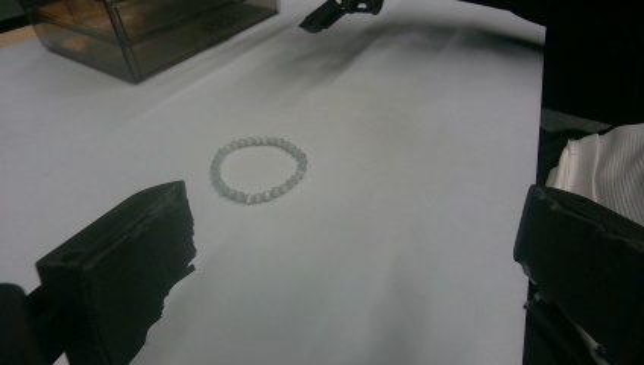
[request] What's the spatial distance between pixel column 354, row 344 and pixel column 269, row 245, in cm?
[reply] around 6.8 centimetres
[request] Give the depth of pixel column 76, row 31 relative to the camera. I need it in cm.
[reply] around 29.1 centimetres
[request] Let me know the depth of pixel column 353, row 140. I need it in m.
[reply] around 0.254 metres
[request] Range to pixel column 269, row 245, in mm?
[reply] around 183 millimetres
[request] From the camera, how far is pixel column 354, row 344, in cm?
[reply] around 14.8 centimetres
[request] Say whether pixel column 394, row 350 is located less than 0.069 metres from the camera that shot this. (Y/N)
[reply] N
